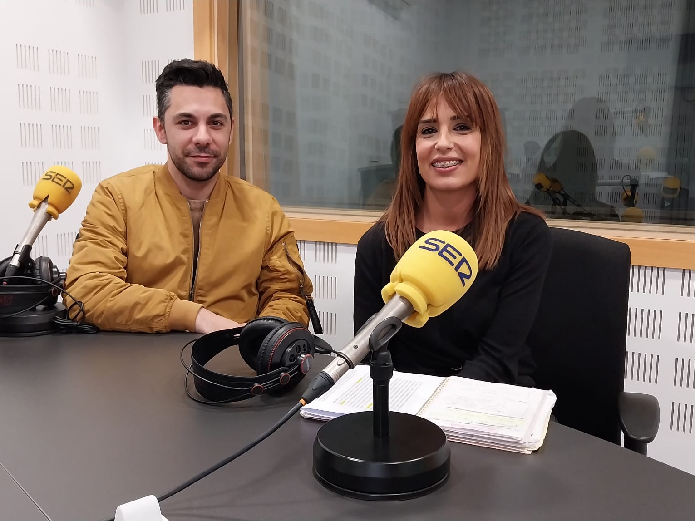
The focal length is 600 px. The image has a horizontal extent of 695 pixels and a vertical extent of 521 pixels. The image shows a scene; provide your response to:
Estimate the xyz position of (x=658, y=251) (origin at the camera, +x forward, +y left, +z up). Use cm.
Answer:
(188, -97, 3)

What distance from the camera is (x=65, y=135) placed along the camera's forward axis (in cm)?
248

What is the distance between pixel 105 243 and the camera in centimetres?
176

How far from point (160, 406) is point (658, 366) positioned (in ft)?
5.27

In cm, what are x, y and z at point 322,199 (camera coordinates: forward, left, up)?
(268, 11, 27)

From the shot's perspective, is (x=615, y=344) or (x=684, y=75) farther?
(x=684, y=75)

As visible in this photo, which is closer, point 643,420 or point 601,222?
point 643,420

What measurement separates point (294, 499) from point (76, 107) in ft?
7.50

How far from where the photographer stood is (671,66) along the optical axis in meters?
1.99

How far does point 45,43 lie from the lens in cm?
237

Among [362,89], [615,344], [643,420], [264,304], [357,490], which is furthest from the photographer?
[362,89]

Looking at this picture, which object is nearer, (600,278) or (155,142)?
(600,278)

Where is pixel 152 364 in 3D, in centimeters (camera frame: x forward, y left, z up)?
(125, 40, -21)

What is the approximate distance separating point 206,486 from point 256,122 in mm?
2228

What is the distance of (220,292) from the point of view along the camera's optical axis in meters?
1.88

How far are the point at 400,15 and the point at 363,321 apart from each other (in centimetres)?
145

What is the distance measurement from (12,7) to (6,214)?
2.51 feet

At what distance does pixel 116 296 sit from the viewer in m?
1.56

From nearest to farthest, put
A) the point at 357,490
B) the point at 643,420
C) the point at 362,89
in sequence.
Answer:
the point at 357,490 → the point at 643,420 → the point at 362,89

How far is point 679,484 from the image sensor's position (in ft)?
2.50

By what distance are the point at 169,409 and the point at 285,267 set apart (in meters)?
0.96

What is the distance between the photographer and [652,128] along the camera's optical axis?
6.68 ft

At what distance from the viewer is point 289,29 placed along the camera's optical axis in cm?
268
